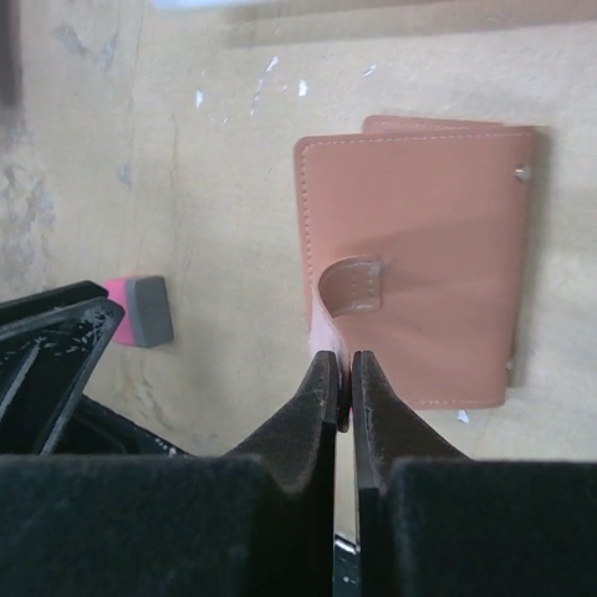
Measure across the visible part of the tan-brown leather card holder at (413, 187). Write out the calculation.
Actual span ≈ 8.0 cm
Edges: (302, 255), (520, 269)
Span in pixels = √((520 - 302)² + (269 - 255)²) = 218 px
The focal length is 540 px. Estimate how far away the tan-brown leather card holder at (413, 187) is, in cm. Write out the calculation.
Depth = focal length × actual span / span in pixels = 540 × 8.0 / 218 = 19.8 cm
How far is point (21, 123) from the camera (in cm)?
39.8
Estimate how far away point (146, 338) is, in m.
0.331
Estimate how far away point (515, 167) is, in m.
0.189
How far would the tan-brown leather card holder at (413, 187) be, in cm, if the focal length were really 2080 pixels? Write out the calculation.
Depth = focal length × actual span / span in pixels = 2080 × 8.0 / 218 = 76.3 cm
